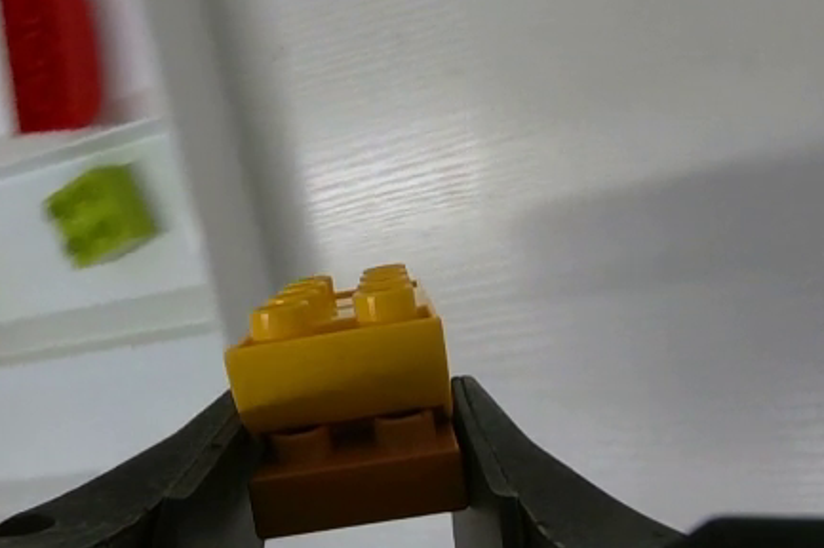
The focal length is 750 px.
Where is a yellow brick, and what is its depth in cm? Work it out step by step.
Position in the image: (326, 356)
Edge pixels: (225, 359), (443, 337)
Size in the image = √((443 − 225)² + (359 − 337)²) = 219 px
True size ≈ 3.2 cm
Distance from the camera = focal length × true size / size in the image = 750 × 3.2 / 219 = 11.0 cm
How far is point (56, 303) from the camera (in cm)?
33.4
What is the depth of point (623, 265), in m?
0.251
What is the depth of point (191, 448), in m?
0.102
